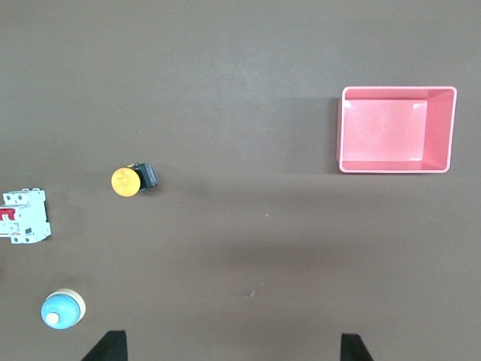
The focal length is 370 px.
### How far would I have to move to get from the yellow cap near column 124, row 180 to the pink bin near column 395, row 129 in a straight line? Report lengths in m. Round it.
The direct distance between the yellow cap near column 124, row 180 and the pink bin near column 395, row 129 works out to 0.39 metres.

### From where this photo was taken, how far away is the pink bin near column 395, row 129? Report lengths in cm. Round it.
The camera sees the pink bin near column 395, row 129 at a depth of 53 centimetres.

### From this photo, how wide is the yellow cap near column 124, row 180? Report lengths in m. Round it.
The estimated width of the yellow cap near column 124, row 180 is 0.04 metres.

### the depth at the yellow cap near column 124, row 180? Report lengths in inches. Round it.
The range from the camera to the yellow cap near column 124, row 180 is 19 inches.

